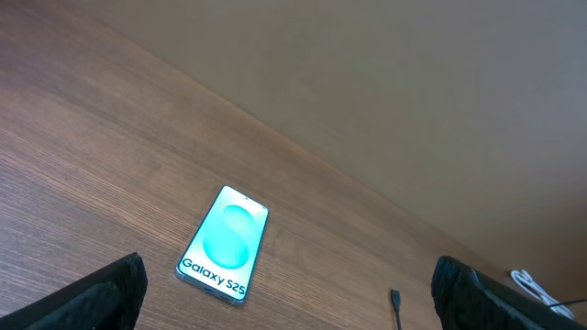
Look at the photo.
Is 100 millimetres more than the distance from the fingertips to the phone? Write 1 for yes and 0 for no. 0
